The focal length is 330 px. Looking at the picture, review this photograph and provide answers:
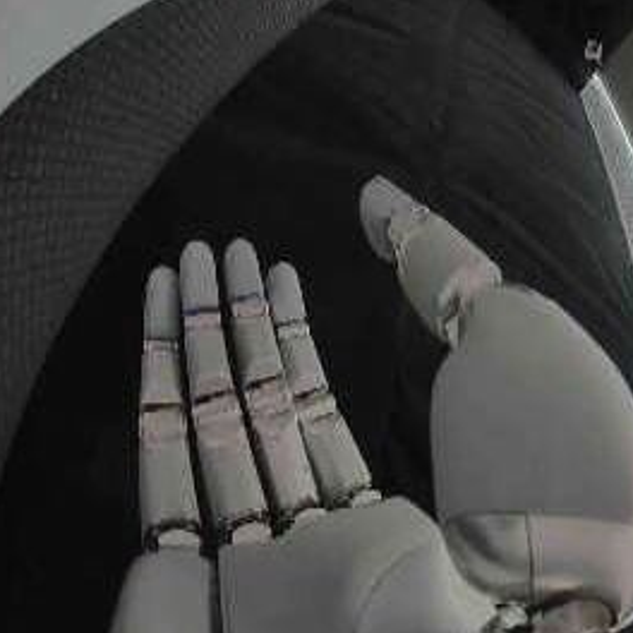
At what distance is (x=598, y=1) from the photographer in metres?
1.509

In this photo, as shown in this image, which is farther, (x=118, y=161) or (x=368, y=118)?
(x=368, y=118)

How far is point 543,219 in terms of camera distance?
97.7 centimetres

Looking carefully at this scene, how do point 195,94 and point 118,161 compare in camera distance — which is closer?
point 118,161

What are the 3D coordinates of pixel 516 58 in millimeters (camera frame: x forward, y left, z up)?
(1632, -1275, 1419)

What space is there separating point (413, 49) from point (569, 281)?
995mm

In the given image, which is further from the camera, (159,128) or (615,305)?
(615,305)

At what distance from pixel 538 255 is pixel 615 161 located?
170.1cm

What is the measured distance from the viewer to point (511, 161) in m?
1.058

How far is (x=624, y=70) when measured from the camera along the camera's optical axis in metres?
1.563

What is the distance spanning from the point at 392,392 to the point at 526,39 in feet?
9.415

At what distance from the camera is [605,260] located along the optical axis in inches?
41.69

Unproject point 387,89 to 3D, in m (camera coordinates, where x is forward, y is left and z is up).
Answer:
(0.978, -0.217, 0.616)

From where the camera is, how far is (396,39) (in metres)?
1.156

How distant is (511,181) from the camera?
1004mm

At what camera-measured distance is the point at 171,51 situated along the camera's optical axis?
0.209 meters

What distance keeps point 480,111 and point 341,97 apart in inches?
26.27

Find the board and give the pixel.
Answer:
(32, 8)
